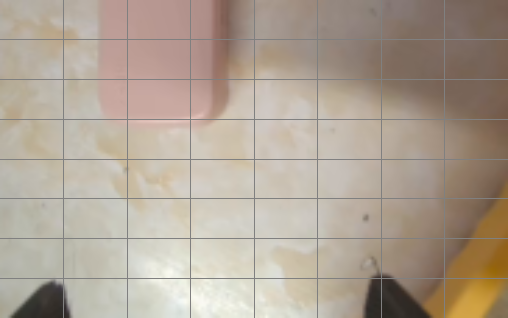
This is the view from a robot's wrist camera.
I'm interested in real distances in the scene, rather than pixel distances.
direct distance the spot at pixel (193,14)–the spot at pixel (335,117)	9.2 cm
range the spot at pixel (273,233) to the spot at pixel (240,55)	9.5 cm
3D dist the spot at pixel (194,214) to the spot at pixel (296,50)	10.6 cm
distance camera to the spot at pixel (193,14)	19.8 cm
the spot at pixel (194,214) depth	24.0 cm
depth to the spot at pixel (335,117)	21.9 cm
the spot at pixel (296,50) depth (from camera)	22.0 cm
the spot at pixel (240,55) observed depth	22.6 cm
